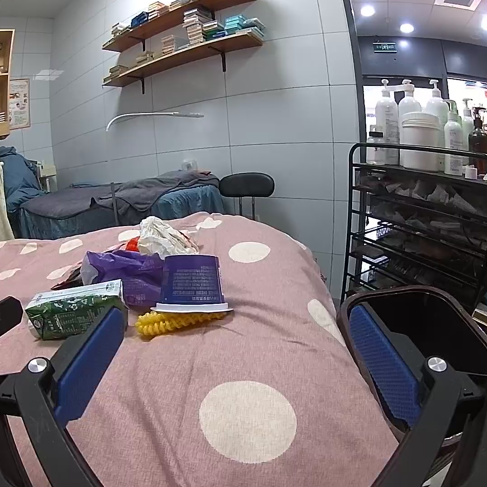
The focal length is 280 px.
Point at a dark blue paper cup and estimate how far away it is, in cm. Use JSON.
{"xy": [190, 278], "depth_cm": 28.2}
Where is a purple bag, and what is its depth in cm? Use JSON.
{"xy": [139, 272], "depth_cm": 36.0}
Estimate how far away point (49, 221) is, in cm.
147.6
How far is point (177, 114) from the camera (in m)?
1.255
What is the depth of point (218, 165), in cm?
163.5
